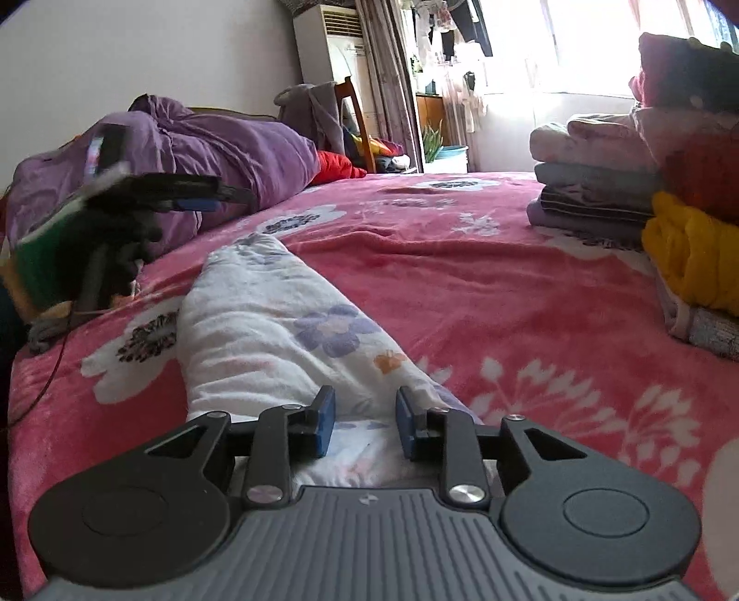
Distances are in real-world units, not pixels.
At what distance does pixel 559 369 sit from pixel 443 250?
0.656 ft

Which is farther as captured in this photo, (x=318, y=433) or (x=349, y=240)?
(x=349, y=240)

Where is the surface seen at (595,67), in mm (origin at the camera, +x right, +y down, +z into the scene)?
(1934, -2101, 1855)

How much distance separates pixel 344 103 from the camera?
1.295 metres

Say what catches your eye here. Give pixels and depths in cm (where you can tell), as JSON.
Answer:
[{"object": "white flowered garment", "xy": [286, 333]}, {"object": "purple duvet", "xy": [221, 153], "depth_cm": 75.1}, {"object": "pink bedspread", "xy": [462, 287], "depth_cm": 28.6}]

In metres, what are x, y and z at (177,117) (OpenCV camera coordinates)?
(-0.596, -0.614, 0.816)

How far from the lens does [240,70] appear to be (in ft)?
5.003

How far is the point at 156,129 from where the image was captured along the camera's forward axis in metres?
0.626

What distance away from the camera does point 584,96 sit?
206.1cm

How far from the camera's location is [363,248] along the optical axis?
398 mm

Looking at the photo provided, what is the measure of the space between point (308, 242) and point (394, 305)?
0.205 metres

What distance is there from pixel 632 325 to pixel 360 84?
2179mm

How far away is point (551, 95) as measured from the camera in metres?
2.228

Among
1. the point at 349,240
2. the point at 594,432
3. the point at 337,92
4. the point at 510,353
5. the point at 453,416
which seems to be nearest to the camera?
the point at 453,416

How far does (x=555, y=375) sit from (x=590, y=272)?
0.151 meters

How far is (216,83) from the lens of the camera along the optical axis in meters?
1.448

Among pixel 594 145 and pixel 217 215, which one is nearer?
pixel 594 145

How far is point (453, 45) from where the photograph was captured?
2238mm
